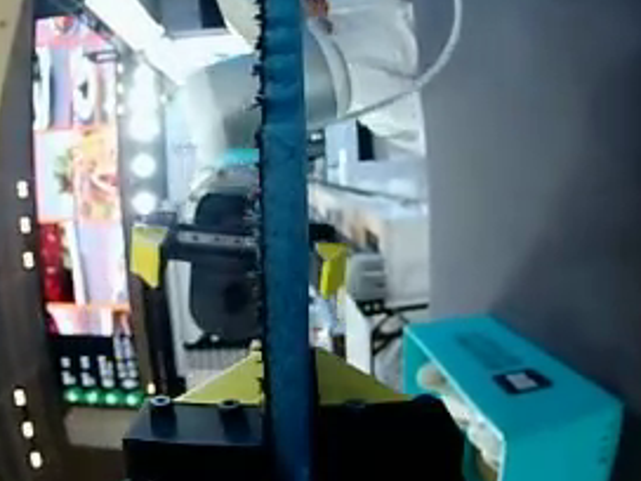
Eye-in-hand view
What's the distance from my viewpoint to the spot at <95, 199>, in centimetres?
About 598.2 centimetres.

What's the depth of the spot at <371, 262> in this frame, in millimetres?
About 2687 millimetres.

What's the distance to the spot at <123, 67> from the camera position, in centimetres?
About 591.1 centimetres.

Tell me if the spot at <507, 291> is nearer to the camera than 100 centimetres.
Yes.

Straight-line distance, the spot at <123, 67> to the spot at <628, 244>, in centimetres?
About 660.2 centimetres.

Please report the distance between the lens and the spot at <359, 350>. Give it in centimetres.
About 232.7 centimetres.

